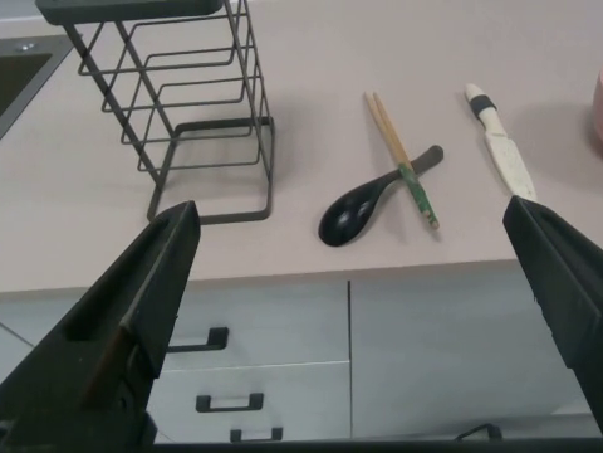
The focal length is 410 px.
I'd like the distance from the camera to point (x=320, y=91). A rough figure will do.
0.51 m
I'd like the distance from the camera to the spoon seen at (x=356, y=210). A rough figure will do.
0.34 m
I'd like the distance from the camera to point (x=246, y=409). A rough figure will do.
0.63 m
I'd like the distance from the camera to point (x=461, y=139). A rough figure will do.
0.43 m
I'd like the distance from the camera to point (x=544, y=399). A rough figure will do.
0.73 m
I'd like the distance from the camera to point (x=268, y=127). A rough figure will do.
0.46 m
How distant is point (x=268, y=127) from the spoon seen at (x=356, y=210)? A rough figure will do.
0.18 m
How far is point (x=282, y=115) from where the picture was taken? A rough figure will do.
0.48 m
